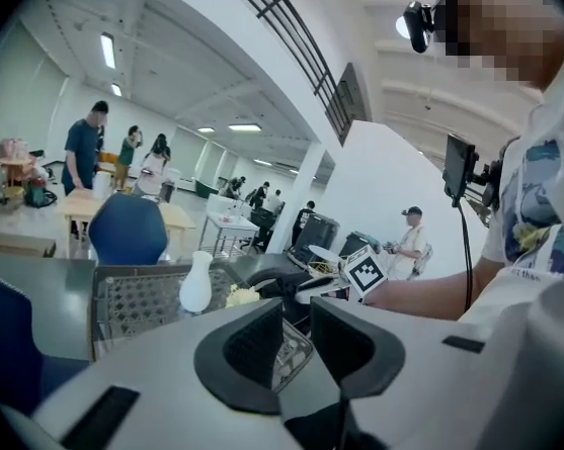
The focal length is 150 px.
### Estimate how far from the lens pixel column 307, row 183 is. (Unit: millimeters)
3105 millimeters

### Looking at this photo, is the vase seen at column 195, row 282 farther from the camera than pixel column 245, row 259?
no

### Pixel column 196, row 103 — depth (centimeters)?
306.9 centimeters

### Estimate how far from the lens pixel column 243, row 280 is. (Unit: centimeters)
74.2 centimeters

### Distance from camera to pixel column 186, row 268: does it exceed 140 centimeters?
no

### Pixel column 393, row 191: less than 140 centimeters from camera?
no

